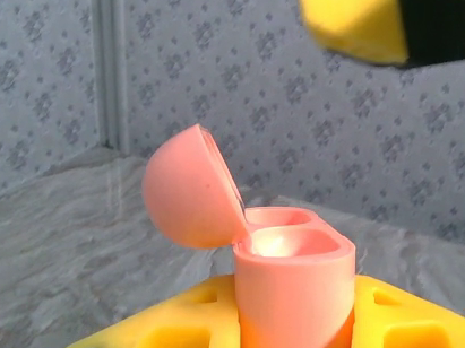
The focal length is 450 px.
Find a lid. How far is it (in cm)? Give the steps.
Location: (192, 198)
Opposite edges: (166, 143), (214, 246)
Apparent size = √((214 - 166)² + (246 - 143)²) = 114 px
Real size ≈ 1.9 cm
Distance from the camera = focal length · real size / apparent size = 450 · 1.9 / 114 = 7.5 cm
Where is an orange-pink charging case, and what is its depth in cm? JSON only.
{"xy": [293, 262], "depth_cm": 6.8}
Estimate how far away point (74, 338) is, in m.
0.434
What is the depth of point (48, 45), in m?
0.710
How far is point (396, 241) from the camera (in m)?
0.648
